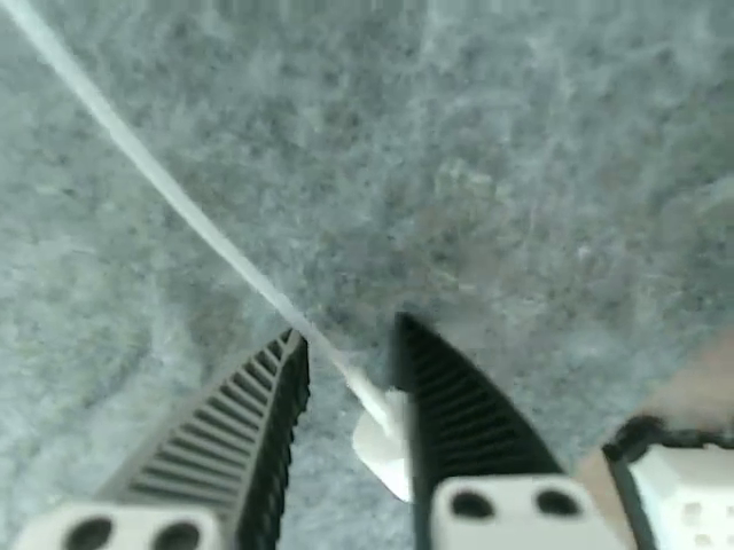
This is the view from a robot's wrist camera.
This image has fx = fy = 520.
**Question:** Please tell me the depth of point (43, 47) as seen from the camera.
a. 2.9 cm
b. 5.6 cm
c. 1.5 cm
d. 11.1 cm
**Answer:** d

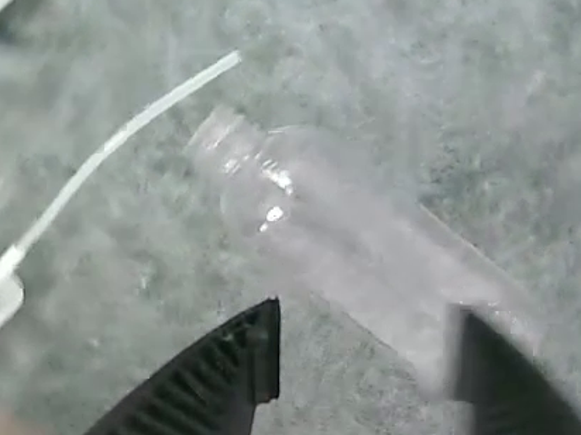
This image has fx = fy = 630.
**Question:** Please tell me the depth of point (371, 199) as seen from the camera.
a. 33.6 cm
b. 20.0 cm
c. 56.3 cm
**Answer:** b

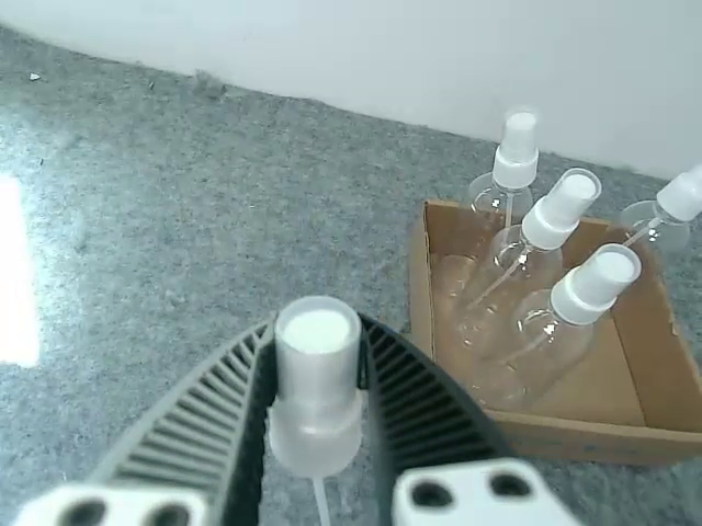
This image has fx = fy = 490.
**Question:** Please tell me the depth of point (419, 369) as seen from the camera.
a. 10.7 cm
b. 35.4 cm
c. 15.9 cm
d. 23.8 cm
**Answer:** a

